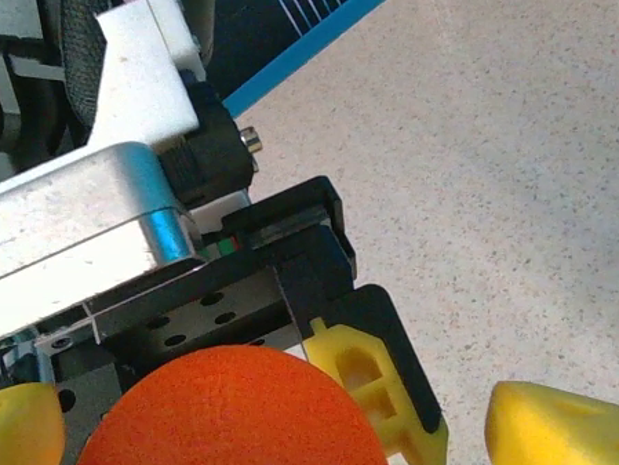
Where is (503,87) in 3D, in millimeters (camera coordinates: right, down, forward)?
(195, -146, 553)

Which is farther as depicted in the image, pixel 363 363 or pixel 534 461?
pixel 363 363

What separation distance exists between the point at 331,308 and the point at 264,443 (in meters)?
0.06

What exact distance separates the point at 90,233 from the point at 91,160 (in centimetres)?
1.2

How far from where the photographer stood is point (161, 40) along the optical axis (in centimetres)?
10.1

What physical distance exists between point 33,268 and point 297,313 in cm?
7.1

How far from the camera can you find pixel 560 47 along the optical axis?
548mm

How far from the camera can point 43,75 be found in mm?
167

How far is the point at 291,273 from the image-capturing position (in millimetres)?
145

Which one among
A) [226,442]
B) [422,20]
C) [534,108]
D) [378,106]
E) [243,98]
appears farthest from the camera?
[243,98]

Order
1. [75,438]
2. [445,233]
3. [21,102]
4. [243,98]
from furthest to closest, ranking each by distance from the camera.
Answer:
[243,98]
[445,233]
[21,102]
[75,438]

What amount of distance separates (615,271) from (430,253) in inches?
5.45

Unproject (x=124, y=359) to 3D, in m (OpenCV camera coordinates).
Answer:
(-0.053, 0.037, 0.154)

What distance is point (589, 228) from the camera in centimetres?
43.4

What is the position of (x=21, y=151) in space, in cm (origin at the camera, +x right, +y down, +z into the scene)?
(-10.4, -2.9, 18.5)

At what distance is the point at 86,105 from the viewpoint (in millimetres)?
162

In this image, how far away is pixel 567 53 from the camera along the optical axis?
540mm

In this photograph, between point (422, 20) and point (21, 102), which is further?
point (422, 20)

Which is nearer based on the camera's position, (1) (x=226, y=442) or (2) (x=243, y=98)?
(1) (x=226, y=442)

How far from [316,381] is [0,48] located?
15.2 cm

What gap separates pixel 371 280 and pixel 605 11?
0.36 meters

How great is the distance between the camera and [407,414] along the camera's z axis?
137 millimetres

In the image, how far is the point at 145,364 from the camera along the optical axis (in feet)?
0.53
